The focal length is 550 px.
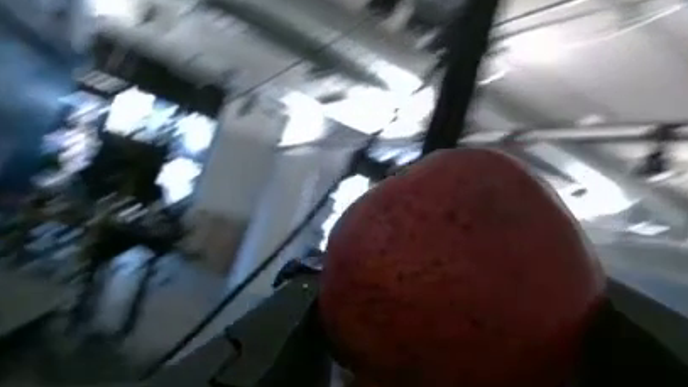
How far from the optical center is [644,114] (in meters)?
3.963

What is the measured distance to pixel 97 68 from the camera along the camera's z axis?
15.049 ft

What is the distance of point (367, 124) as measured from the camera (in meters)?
5.056

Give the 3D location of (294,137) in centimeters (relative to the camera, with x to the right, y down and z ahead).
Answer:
(-43.4, -51.1, 508.0)

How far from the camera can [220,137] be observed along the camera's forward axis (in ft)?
16.257

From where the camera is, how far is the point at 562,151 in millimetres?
4536

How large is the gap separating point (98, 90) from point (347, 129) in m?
2.082

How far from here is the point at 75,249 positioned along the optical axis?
11.825ft

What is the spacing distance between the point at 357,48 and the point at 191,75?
1524 mm

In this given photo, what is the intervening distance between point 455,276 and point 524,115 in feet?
15.569

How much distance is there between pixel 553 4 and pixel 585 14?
8.08 inches

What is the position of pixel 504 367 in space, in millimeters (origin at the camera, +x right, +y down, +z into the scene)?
(24, 26, 78)

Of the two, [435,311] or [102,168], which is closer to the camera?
[435,311]

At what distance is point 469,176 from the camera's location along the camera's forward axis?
87mm

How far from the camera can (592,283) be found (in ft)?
0.275

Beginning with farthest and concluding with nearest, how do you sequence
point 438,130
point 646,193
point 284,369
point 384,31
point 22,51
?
point 646,193
point 384,31
point 22,51
point 438,130
point 284,369

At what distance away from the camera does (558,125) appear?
14.444ft

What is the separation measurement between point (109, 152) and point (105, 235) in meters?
0.564

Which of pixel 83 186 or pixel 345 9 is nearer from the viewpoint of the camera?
pixel 83 186

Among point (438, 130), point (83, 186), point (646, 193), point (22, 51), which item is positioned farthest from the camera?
point (646, 193)

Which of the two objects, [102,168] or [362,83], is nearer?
[102,168]

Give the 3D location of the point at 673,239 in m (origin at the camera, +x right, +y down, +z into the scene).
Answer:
(2.832, 0.394, 4.426)

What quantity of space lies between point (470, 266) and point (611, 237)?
203.76 inches
